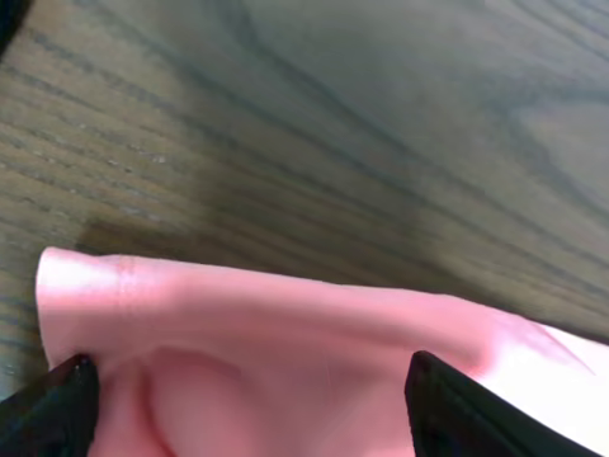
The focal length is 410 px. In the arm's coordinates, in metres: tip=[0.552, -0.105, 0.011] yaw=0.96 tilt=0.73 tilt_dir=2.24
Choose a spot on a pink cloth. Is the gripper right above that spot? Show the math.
Pink cloth: pixel (254, 361)
Going straight down, the gripper lands at: (226, 368)
Gap right in the picture ≈ 0.008 m
Gap up in the picture ≈ 0.003 m
Picture right, in the arm's axes = (cos(yaw), sin(yaw)) = (cos(0.96), sin(0.96)) = (0.574, 0.819)
Picture up, in the arm's axes = (-sin(yaw), cos(yaw)) = (-0.819, 0.574)
Move = gap right * picture right + gap up * picture up = 0.008 * (0.574, 0.819) + 0.003 * (-0.819, 0.574) = (0.002, 0.008) m
Goal = tip + move = (0.552, -0.105) + (0.002, 0.008) = (0.554, -0.097) m
Length of the move = sqrt(0.002^2 + 0.008^2) = 0.008 m
Lined up (within 0.02 m)? 0.008 < 0.02, so yes
